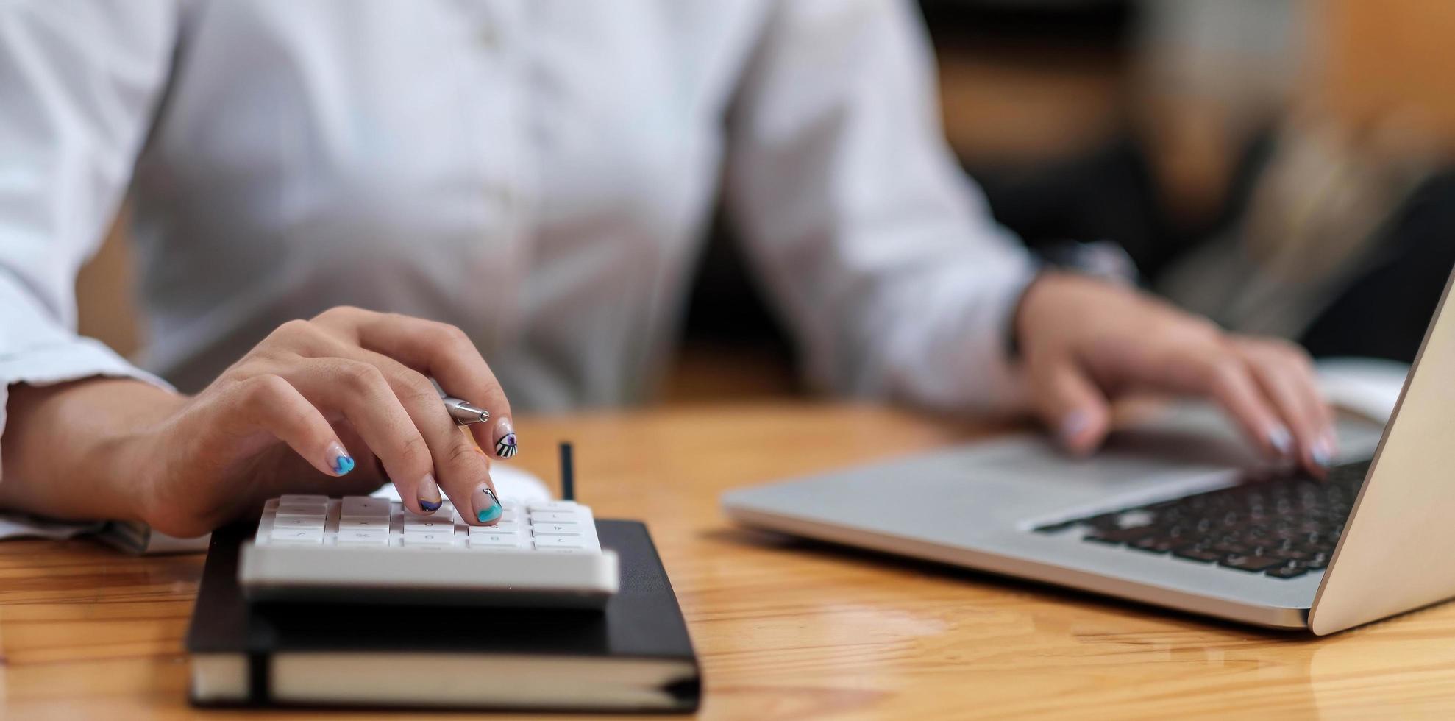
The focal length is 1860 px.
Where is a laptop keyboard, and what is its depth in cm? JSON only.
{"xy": [1239, 523], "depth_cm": 71.8}
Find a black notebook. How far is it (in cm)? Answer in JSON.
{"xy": [449, 647], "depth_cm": 51.2}
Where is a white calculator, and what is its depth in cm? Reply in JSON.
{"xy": [427, 554], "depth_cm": 52.1}
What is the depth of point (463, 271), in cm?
106.3
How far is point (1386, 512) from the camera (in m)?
0.574
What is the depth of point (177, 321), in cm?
107.3
